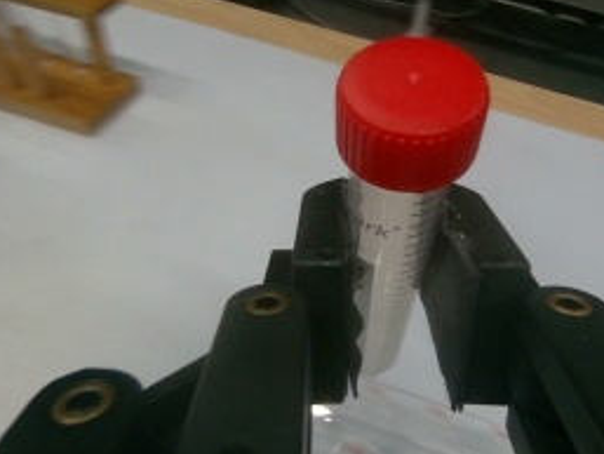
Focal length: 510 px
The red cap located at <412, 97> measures 17 millimetres across.
